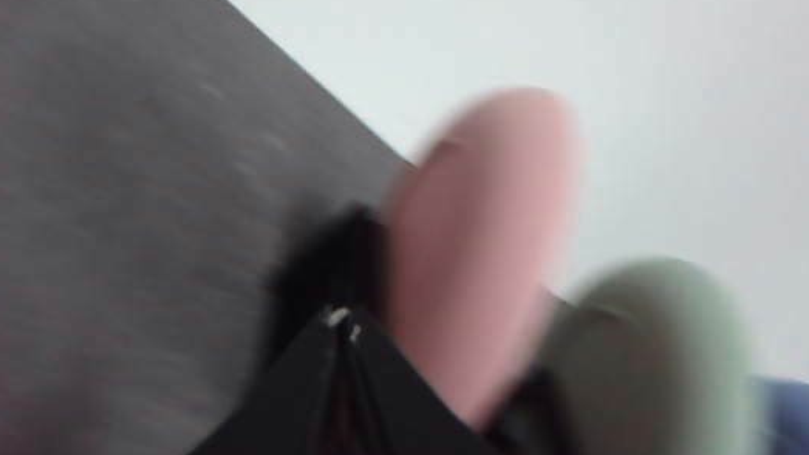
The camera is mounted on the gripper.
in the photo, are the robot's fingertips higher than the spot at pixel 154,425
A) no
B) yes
B) yes
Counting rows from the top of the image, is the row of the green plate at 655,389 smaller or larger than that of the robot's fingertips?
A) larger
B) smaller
A) larger
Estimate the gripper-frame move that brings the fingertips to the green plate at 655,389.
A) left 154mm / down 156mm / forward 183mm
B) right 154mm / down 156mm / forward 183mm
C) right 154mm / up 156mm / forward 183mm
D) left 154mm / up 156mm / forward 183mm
B) right 154mm / down 156mm / forward 183mm
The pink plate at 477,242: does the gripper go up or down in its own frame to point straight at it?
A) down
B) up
A) down
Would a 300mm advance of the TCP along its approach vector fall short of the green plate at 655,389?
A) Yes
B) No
B) No
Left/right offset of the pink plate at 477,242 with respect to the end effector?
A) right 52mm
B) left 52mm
A) right 52mm
